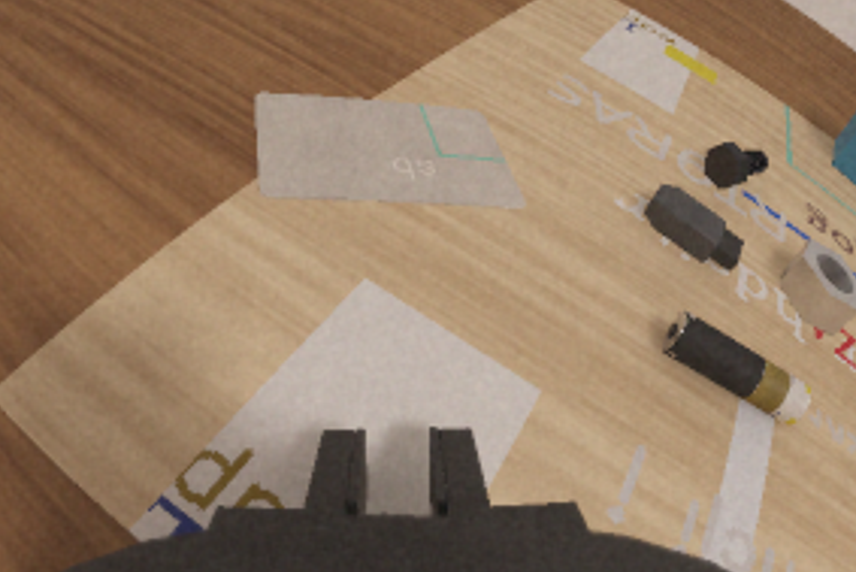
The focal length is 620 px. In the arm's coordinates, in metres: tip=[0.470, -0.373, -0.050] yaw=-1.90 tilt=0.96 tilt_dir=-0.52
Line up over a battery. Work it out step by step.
Battery: pixel (736, 367)
Going straight down, the gripper lands at: (387, 476)
Gap right in the picture ≈ 0.101 m
Gap up in the picture ≈ 0.032 m
Picture right, in the arm's axes = (cos(yaw), sin(yaw)) = (cos(-1.90), sin(-1.90)) = (-0.323, -0.946)
Picture up, in the arm's axes = (-sin(yaw), cos(yaw)) = (0.946, -0.323)
Move = gap right × picture right + gap up × picture up = 0.101 × (-0.323, -0.946) + 0.032 × (0.946, -0.323) = (-0.002, -0.106) m
Target = tip + move = (0.470, -0.373) + (-0.002, -0.106) = (0.468, -0.479) m
Length of the move = √((-0.002)² + (-0.106)²) = 0.106 m
Lined up to begin with (within 0.02 m)? 0.106 ≥ 0.02, so no
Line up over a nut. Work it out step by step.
Nut: pixel (818, 295)
Going straight down, the gripper lands at: (387, 476)
Gap right in the picture ≈ 0.163 m
Gap up in the picture ≈ 0.071 m
Picture right, in the arm's axes = (cos(yaw), sin(yaw)) = (cos(-1.90), sin(-1.90)) = (-0.323, -0.946)
Picture up, in the arm's axes = (-sin(yaw), cos(yaw)) = (0.946, -0.323)
Move = gap right × picture right + gap up × picture up = 0.163 × (-0.323, -0.946) + 0.071 × (0.946, -0.323) = (0.015, -0.177) m
Target = tip + move = (0.470, -0.373) + (0.015, -0.177) = (0.485, -0.550) m
Length of the move = √(0.015² + (-0.177)²) = 0.178 m
Lined up to begin with (within 0.02 m)? 0.178 ≥ 0.02, so no
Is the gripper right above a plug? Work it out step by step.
Plug: pixel (694, 228)
Going straight down, the gripper lands at: (387, 476)
Gap right in the picture ≈ 0.109 m
Gap up in the picture ≈ 0.093 m
Picture right, in the arm's axes = (cos(yaw), sin(yaw)) = (cos(-1.90), sin(-1.90)) = (-0.323, -0.946)
Picture up, in the arm's axes = (-sin(yaw), cos(yaw)) = (0.946, -0.323)
Move = gap right × picture right + gap up × picture up = 0.109 × (-0.323, -0.946) + 0.093 × (0.946, -0.323) = (0.053, -0.133) m
Target = tip + move = (0.470, -0.373) + (0.053, -0.133) = (0.523, -0.506) m
Length of the move = √(0.053² + (-0.133)²) = 0.143 m
Lined up (within 0.02 m)? 0.143 ≥ 0.02, so no
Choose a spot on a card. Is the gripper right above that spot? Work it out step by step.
Card: pixel (379, 152)
Going straight down, the gripper lands at: (387, 476)
Gap right in the picture ≈ -0.003 m
Gap up in the picture ≈ 0.110 m
Picture right, in the arm's axes = (cos(yaw), sin(yaw)) = (cos(-1.90), sin(-1.90)) = (-0.323, -0.946)
Picture up, in the arm's axes = (-sin(yaw), cos(yaw)) = (0.946, -0.323)
Move = gap right × picture right + gap up × picture up = -0.003 × (-0.323, -0.946) + 0.110 × (0.946, -0.323) = (0.105, -0.033) m
Target = tip + move = (0.470, -0.373) + (0.105, -0.033) = (0.575, -0.406) m
Length of the move = √(0.105² + (-0.033)²) = 0.110 m
Lined up (within 0.02 m)? 0.110 ≥ 0.02, so no
